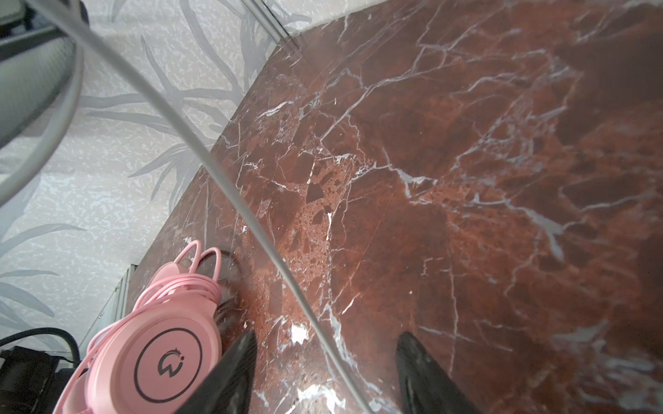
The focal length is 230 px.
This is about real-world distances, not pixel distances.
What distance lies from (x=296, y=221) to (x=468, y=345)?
0.18 m

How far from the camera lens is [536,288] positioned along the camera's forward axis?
4.52 inches

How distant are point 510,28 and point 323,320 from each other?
0.853 ft

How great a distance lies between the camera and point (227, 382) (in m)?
0.07

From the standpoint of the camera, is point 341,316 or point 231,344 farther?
point 231,344

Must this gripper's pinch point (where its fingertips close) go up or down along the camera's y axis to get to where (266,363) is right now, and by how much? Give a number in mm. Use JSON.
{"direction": "down", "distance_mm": 77}

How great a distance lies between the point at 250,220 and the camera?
1.059ft

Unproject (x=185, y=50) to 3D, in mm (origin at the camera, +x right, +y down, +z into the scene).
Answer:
(-331, -357, 562)

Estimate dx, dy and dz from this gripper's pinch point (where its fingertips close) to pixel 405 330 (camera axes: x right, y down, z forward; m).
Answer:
(0.052, 0.020, 0.050)

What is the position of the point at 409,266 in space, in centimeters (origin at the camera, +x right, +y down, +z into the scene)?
(5.9, 3.7, 15.9)

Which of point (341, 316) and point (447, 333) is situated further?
point (341, 316)

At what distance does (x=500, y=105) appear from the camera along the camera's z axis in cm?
16.3

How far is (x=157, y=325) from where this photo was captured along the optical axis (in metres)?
0.21

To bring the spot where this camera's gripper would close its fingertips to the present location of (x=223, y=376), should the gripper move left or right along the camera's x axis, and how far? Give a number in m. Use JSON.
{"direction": "left", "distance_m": 0.028}

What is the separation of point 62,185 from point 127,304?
0.965 ft

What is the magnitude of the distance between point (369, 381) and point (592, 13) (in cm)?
26.0

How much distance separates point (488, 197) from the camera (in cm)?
14.5

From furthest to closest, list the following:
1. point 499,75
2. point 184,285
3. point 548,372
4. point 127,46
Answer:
1. point 127,46
2. point 184,285
3. point 499,75
4. point 548,372

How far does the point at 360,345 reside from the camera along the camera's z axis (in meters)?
0.16

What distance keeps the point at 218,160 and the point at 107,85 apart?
0.937 ft

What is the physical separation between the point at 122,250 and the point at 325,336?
720mm

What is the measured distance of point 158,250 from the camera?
54.7 centimetres

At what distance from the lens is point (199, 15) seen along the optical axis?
1.814 ft

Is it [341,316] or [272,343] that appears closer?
[341,316]

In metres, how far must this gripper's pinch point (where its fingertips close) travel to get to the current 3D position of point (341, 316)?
0.09

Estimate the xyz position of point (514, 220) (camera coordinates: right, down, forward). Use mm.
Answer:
(108, 6, 132)

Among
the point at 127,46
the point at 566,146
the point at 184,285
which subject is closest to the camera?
the point at 566,146
